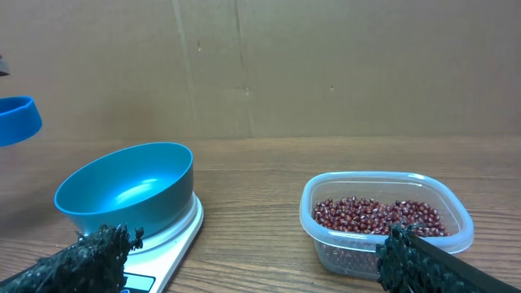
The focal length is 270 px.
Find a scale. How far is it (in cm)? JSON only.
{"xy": [152, 264], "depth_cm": 30.2}
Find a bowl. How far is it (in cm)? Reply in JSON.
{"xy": [131, 188], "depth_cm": 41.0}
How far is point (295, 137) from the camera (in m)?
0.632
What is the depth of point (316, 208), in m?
0.323
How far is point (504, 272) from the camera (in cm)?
26.8
